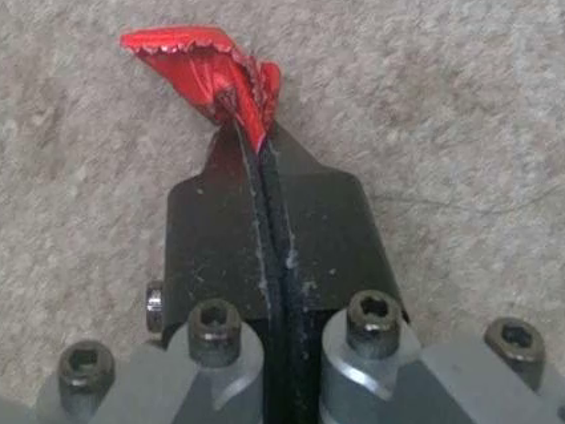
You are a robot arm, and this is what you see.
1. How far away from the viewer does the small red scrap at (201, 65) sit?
~4.9 in.
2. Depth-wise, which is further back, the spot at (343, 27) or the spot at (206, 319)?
The spot at (343, 27).
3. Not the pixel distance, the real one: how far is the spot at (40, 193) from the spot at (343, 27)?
~2.8 in.
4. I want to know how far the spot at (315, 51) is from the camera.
~5.4 in.
